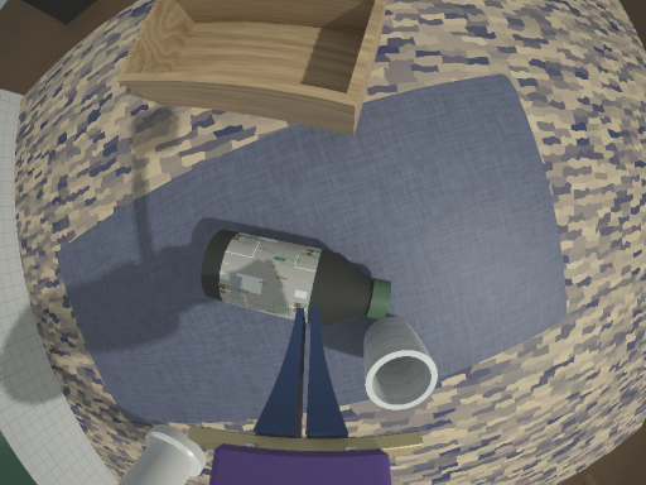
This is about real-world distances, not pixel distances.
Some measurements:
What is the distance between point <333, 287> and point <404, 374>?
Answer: 103 mm
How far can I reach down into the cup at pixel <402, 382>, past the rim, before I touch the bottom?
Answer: 66 mm
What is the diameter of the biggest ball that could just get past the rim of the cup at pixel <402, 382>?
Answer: 42 mm
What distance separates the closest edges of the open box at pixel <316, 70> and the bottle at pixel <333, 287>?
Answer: 95 mm
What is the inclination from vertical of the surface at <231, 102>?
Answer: 0 deg
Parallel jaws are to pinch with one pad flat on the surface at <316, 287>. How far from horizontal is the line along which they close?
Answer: 75 deg
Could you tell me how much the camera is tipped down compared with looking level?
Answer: 82 deg
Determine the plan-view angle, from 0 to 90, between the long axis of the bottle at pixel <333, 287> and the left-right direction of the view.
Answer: 11 deg
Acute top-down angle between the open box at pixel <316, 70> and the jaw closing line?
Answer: 17 deg
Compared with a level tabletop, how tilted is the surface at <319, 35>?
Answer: 1 deg
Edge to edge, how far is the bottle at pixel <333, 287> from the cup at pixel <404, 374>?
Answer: 11 mm
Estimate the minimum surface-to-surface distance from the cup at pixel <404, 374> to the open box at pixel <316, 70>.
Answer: 155 mm
